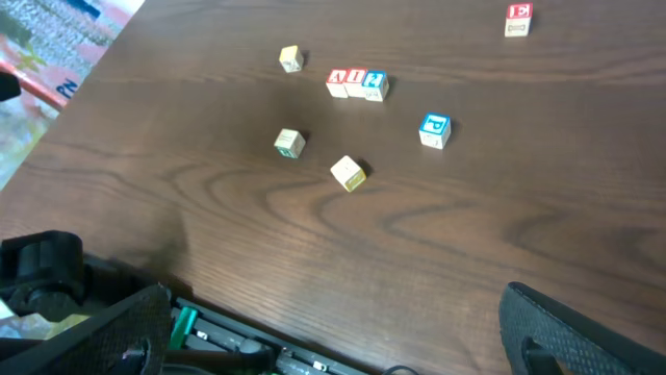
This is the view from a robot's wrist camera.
[request] Is the white block seen at (289, 142) found on the right side of the jaws from the camera's view? (yes/no)
[reply] no
[request] Can you tell how far the white block seen at (289, 142) is from the camera, in inches? A rough figure will do. Reply in plain English.
[reply] The white block seen at (289, 142) appears at a camera distance of 19 inches.
